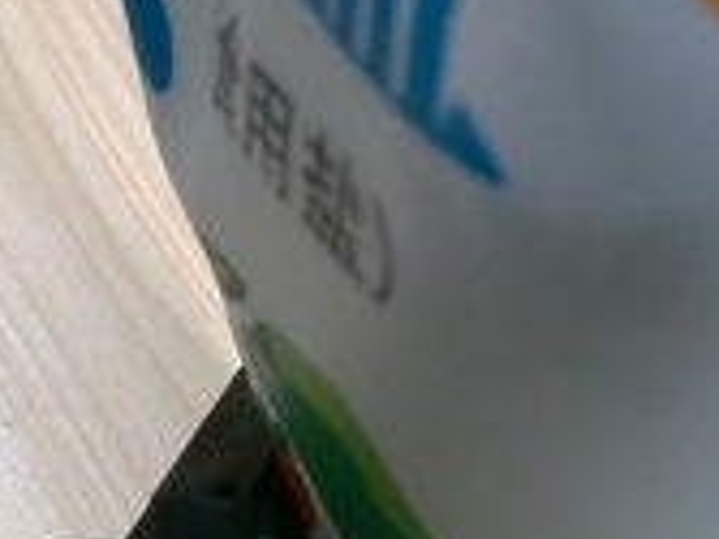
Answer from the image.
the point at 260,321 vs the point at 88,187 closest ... The point at 260,321.
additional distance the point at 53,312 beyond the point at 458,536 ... 16cm.
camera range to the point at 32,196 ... 23cm.
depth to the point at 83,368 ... 21cm.
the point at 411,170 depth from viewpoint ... 5cm.
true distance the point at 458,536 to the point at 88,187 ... 20cm.
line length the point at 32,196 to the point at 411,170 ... 20cm.
